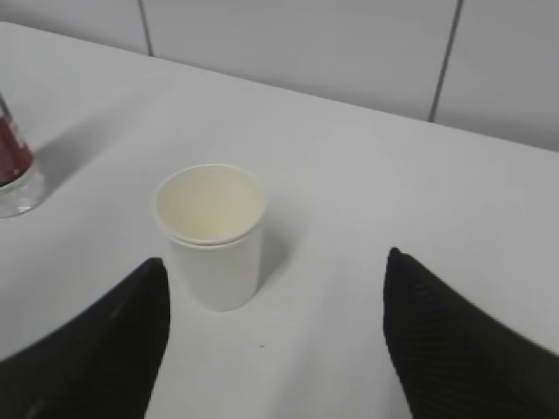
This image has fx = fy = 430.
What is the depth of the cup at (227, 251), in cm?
32.0
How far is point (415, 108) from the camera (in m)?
0.526
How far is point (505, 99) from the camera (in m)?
0.478
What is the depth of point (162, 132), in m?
0.493
